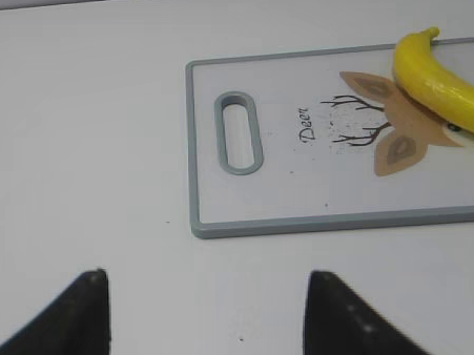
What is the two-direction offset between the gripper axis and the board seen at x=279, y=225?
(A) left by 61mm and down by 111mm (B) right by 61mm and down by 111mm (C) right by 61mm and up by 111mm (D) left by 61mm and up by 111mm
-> B
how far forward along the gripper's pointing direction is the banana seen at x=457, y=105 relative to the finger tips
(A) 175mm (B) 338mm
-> B
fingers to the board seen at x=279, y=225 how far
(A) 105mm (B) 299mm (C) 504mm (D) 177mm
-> B
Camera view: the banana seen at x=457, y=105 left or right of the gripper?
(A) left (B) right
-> B
